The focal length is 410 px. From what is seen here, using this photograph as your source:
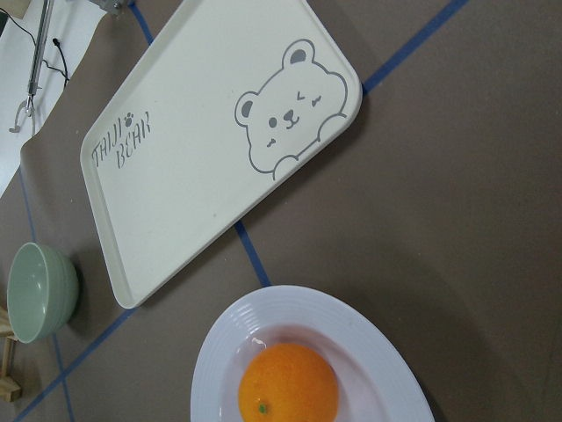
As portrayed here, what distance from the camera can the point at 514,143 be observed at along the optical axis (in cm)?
25.5

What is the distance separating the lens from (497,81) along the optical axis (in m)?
0.263

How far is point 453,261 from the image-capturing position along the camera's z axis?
0.888 feet

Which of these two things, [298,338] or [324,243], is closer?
[298,338]

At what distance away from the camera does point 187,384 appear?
416 mm

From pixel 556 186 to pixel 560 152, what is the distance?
20 millimetres

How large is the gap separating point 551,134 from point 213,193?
0.287 meters

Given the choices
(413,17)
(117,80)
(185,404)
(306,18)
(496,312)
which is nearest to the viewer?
(496,312)

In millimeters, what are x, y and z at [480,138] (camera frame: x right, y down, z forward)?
(131, -47, 266)

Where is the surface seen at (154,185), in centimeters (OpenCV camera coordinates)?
(-14.9, -2.9, 47.5)

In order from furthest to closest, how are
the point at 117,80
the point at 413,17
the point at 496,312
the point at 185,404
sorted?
the point at 117,80 → the point at 185,404 → the point at 413,17 → the point at 496,312

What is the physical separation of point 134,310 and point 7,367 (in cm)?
37.5

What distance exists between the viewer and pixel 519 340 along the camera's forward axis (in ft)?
0.802

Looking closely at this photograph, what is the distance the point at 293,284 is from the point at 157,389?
221 mm

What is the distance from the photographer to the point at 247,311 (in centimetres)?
33.2

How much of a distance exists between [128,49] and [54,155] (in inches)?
9.21

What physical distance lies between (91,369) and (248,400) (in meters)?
0.333

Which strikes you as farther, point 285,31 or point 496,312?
point 285,31

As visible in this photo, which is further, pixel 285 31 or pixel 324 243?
pixel 285 31

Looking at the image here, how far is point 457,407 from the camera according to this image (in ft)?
0.858

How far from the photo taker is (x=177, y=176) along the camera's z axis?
1.473 ft

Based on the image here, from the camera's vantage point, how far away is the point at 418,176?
289 mm

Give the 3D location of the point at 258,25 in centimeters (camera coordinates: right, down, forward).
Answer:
(-2.2, -18.0, 39.5)
